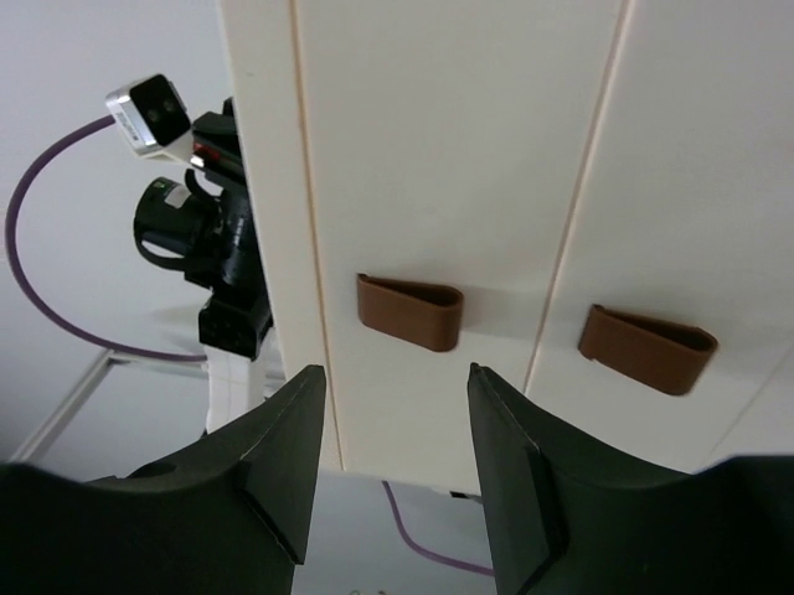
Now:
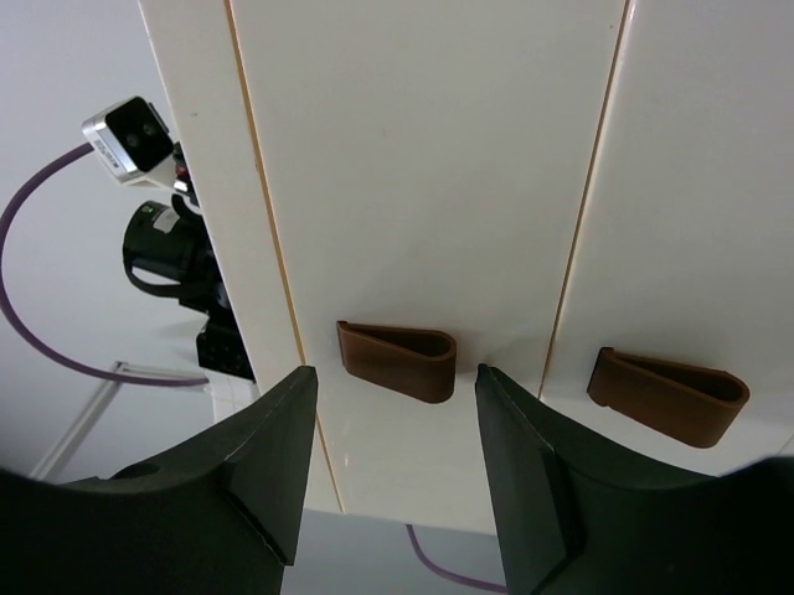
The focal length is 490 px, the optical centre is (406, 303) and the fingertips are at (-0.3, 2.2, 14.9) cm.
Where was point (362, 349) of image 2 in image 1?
[378, 300]
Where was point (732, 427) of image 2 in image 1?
[703, 375]
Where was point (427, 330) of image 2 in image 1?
[438, 285]
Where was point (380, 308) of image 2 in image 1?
[396, 263]
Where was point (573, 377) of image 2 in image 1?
[566, 332]
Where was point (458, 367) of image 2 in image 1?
[464, 321]
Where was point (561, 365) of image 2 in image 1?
[556, 320]
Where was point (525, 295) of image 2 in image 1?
[524, 251]
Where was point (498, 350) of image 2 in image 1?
[500, 304]
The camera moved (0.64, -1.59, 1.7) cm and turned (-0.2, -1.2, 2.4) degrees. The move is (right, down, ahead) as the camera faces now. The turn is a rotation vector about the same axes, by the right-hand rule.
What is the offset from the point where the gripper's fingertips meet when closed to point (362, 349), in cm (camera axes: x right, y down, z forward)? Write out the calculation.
Match in image 1: (378, 300)
Lens distortion: small
With the camera's turn undone = (378, 300) rotated by (0.2, 1.2, -2.4) degrees = (388, 299)
Parallax in y = 299 − 349 = -50 px
Pixels from centre = 299 − 303 = -4 px
Depth = (focal length × move down − pixels from centre × move ahead) / parallax = (490 × (-1.59) − (-4) × 1.7) / (-50) = (-779.1 − (-6.8)) / (-50) = -772.3 / (-50) = 15.4 cm
Right of the camera = (x − centre x) × depth / focal length = (362 − 406) × 15.4 / 490 = -1.4 cm
Down from the camera = (y − centre y) × depth / focal length = (349 − 303) × 15.4 / 490 = 1.4 cm
Offset = (right, down, depth) − fingertips = (-1.4, 1.4, 15.4) − (-0.3, 2.2, 14.9) = (-1.1, -0.8, 0.5) cm
Would the fingertips close on that exact spot? maybe
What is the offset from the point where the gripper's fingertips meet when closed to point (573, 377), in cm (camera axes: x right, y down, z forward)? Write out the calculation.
Match in image 1: (566, 332)
Lens distortion: small
With the camera's turn undone = (566, 332) rotated by (0.2, 1.2, -2.4) degrees = (578, 323)
Parallax in y = 323 − 377 = -54 px
Pixels from centre = 323 − 303 = 20 px
Depth = (focal length × move down − pixels from centre × move ahead) / parallax = (490 × (-1.59) − 20 × 1.7) / (-54) = (-779.1 − 34) / (-54) = -813.1 / (-54) = 15.1 cm
Right of the camera = (x − centre x) × depth / focal length = (573 − 406) × 15.1 / 490 = 5.1 cm
Down from the camera = (y − centre y) × depth / focal length = (377 − 303) × 15.1 / 490 = 2.3 cm
Offset = (right, down, depth) − fingertips = (5.1, 2.3, 15.1) − (-0.3, 2.2, 14.9) = (5.4, 0.1, 0.2) cm
Would the fingertips close on that exact spot? no
